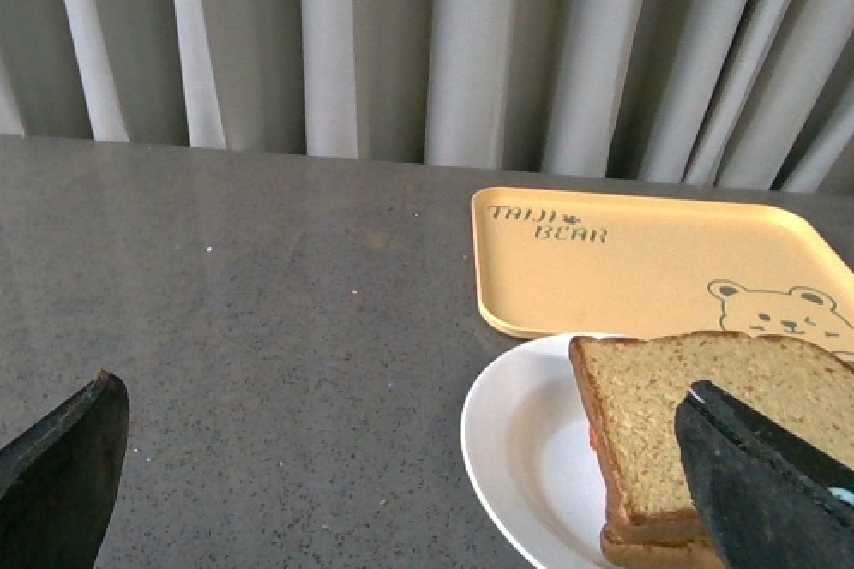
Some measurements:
[request] I'm trying to aim at the plate located at (525,453) — tell me the sideways and up/down shift.
1) right by 99 mm, then up by 223 mm
2) left by 99 mm, then up by 223 mm
3) left by 99 mm, then down by 223 mm
4) right by 99 mm, then down by 223 mm
[reply] 4)
[request] What's the approach-axis offset to the plate located at (525,453) from the fingertips?
1) 117 mm
2) 202 mm
[reply] 2)
